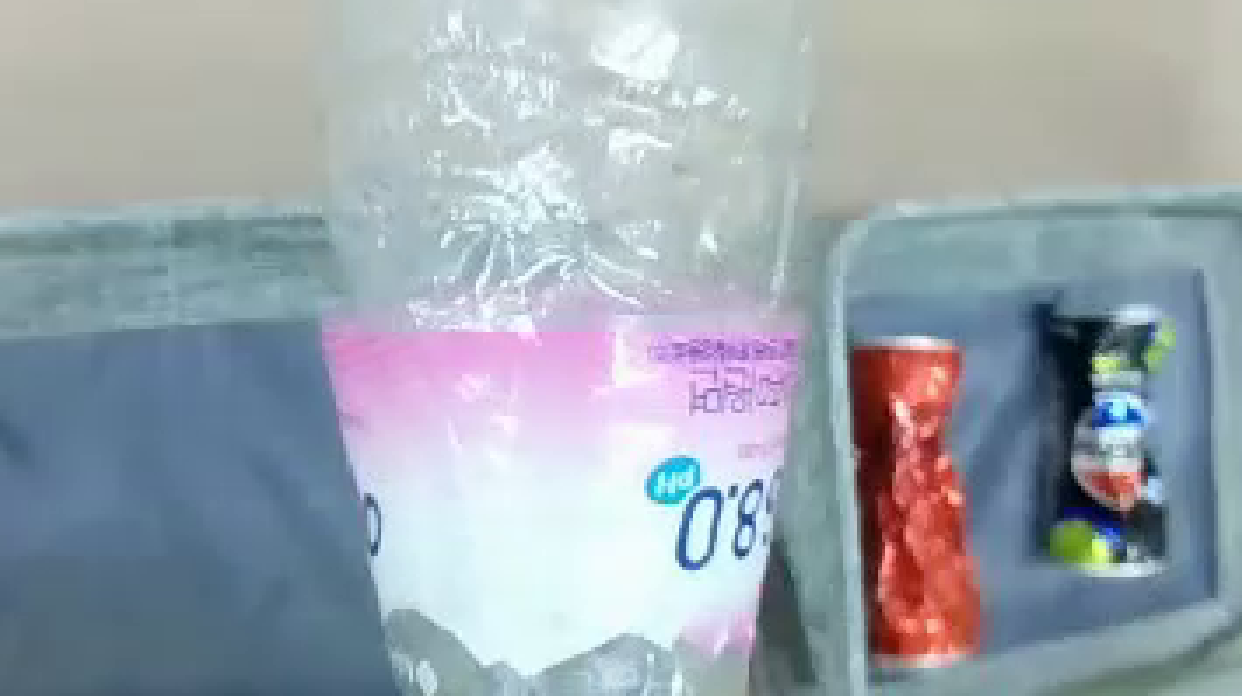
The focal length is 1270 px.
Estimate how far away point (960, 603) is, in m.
0.45
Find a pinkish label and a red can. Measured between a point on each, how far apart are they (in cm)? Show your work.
Pinkish label: at (572, 484), depth ≈ 11.0 cm
Red can: at (921, 589), depth ≈ 45.0 cm
Offset across the image ≈ 16.4 cm
Depth offset = 45.0 - 11.0 = 34.0 cm
Total distance = √(offset across the image² + depth offset²) = √(16.4² + 34.0²) = 37.7 cm
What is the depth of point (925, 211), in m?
0.40
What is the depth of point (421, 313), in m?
0.11
